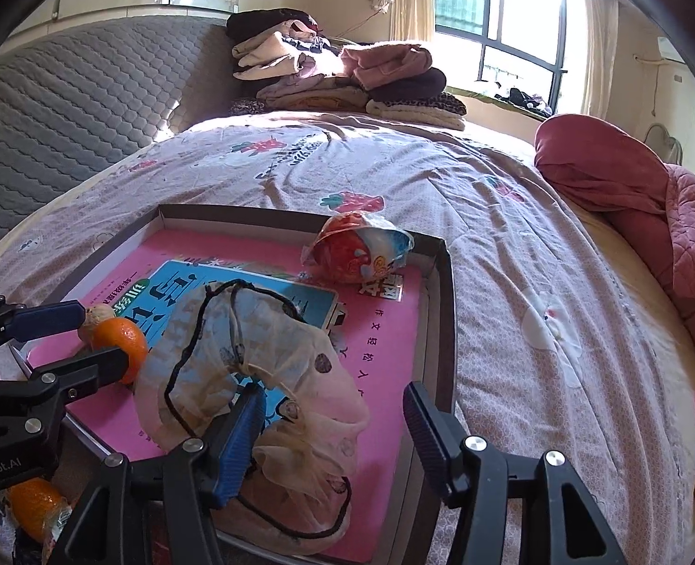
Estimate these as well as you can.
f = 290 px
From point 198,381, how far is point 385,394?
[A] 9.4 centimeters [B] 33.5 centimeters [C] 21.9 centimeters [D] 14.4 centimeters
A
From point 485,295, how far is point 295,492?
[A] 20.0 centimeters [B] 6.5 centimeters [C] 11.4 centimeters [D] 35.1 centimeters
A
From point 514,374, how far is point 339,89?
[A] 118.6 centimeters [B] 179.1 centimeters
A
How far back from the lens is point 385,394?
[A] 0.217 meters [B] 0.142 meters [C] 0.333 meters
B
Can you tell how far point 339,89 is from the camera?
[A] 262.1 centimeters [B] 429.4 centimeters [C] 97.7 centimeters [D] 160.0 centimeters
C
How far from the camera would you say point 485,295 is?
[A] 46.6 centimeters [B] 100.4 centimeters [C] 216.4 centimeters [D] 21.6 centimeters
D
